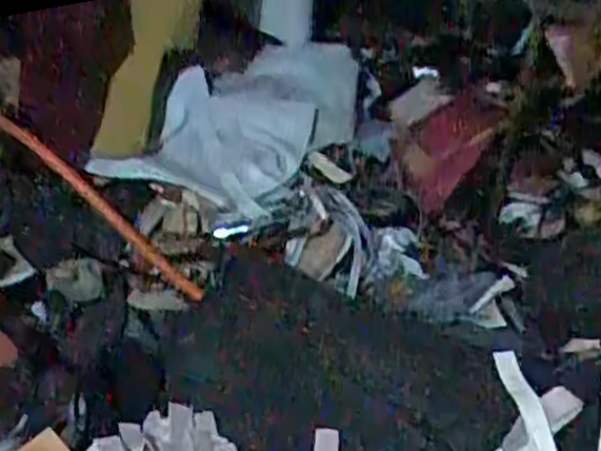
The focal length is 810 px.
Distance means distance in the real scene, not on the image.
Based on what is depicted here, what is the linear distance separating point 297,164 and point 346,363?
1.084 ft

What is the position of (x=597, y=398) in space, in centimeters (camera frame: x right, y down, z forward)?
(32.0, 18.7, 89.2)

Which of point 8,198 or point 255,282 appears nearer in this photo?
point 8,198

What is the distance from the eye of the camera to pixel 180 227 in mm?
1228

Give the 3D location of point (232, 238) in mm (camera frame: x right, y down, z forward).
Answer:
(-105, 20, 1250)

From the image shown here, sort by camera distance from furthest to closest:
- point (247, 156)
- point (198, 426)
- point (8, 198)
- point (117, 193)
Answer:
point (247, 156), point (117, 193), point (8, 198), point (198, 426)

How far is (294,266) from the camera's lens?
117.7cm

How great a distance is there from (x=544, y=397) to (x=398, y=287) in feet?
0.927

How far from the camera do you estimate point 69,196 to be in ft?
3.624

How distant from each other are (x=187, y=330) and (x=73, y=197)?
0.840 feet

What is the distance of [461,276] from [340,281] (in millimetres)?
173

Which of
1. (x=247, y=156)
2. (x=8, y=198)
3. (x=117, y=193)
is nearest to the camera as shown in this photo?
(x=8, y=198)

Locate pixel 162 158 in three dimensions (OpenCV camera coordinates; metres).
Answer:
(-0.227, -0.110, 1.331)

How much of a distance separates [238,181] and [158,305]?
238 millimetres

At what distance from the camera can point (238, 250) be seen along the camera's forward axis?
1.242 metres

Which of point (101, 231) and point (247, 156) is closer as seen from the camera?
point (101, 231)

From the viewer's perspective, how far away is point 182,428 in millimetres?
877

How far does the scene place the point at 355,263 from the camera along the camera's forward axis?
115.6 centimetres

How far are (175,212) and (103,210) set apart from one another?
0.133m

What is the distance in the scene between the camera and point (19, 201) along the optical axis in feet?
3.517

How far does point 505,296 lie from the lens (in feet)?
3.923

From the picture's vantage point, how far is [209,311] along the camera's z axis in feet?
3.868

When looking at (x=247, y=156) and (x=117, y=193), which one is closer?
(x=117, y=193)
